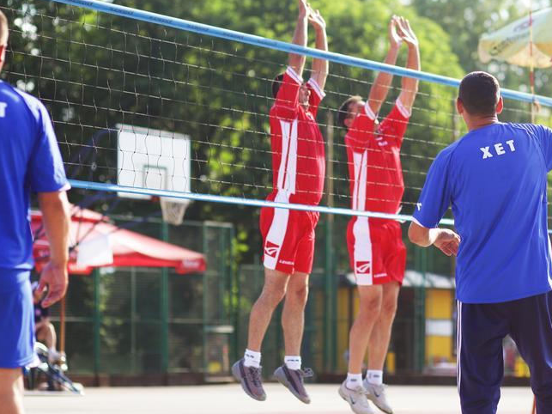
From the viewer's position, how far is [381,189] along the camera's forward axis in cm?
1003

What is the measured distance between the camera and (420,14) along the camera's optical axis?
60004 mm

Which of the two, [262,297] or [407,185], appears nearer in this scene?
[262,297]

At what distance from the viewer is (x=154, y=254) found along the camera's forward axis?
2191cm

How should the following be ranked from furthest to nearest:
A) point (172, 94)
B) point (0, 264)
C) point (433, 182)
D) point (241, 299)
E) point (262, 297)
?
point (172, 94), point (241, 299), point (262, 297), point (433, 182), point (0, 264)

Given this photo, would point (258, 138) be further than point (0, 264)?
Yes

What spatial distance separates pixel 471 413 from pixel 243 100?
28.2 m

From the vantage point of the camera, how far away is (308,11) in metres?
9.72

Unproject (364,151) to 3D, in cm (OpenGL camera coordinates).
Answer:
(70, 44, -999)

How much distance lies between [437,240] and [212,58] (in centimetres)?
2771

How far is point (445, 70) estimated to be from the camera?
42837 millimetres

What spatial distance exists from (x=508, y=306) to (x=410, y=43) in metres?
4.49

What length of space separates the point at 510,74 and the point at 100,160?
2894 centimetres

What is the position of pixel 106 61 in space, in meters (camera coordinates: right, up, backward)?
(-4.17, 3.57, -31.21)

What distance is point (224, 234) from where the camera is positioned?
2790 cm

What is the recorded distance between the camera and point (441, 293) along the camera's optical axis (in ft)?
98.8

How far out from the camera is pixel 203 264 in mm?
24773

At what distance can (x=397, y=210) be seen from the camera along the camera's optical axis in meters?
10.2

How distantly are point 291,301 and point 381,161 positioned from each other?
136cm

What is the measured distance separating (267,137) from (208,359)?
6.98 m

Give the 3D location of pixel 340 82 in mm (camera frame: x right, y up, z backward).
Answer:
(1447, 2790, -28340)

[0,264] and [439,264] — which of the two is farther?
[439,264]

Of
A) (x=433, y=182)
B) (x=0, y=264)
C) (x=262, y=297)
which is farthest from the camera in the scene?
(x=262, y=297)
